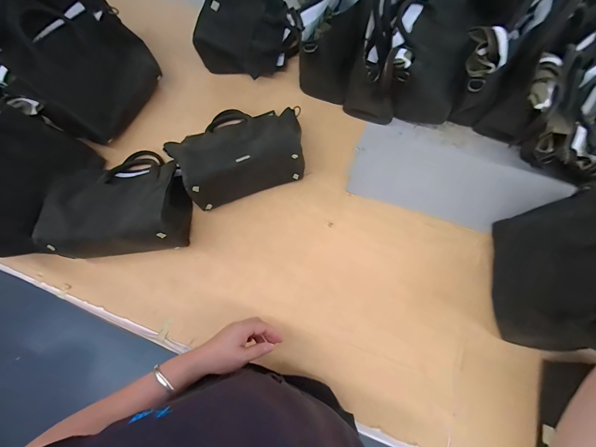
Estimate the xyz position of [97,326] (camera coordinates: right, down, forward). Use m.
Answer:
(-1.062, 0.544, 1.490)

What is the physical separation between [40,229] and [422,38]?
824 mm

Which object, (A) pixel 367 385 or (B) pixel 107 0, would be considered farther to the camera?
(B) pixel 107 0

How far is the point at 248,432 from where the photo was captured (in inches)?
9.79

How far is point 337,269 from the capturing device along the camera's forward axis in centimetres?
58.4

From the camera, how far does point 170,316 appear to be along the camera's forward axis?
1.799 feet

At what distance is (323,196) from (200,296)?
33.3cm

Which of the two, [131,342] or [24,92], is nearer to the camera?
[24,92]

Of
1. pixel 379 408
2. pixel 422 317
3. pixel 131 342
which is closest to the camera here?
pixel 379 408

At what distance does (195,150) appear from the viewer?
0.575 meters

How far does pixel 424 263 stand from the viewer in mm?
571

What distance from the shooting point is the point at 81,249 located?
538 mm

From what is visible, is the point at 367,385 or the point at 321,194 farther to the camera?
the point at 321,194

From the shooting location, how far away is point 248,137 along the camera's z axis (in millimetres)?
604

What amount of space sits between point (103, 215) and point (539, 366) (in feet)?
2.791

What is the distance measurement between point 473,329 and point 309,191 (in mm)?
426

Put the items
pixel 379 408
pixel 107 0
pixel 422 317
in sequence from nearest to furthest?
pixel 379 408
pixel 422 317
pixel 107 0

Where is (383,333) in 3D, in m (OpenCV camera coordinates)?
(0.166, 0.216, 0.548)

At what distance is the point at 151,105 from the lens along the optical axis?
70.8 cm

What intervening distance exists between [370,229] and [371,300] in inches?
5.69

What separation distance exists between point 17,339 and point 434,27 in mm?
2061

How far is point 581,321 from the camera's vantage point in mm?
388

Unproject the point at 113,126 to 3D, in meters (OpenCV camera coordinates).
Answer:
(-0.431, -0.225, 0.654)
